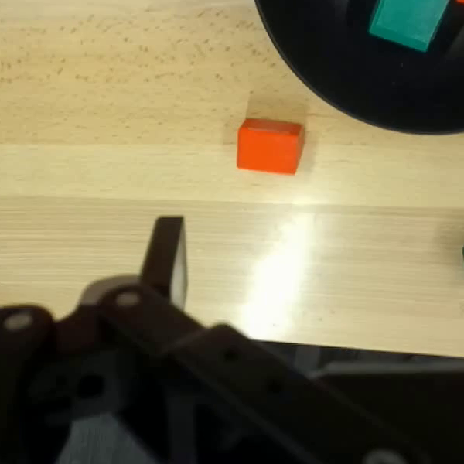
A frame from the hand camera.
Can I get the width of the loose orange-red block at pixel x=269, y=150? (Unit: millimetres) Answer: Maybe 40mm.
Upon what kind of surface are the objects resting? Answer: They are resting on a light-coloured surface with a wood grain.
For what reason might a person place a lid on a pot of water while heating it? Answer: A lid retains heat, which helps the water to boil sooner.
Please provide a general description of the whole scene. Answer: The view looks down on a work area where an orange-red block lies by itself near the middle. A round black dish holding a teal block is partly visible at the upper right, and a dark mechanical gripper occupies the lower left. A bright reflection of light appears on the surface below the orange-red block.
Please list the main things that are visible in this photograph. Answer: The photograph shows an orange-red block, a teal block on a round black dish, and part of a dark gripper.
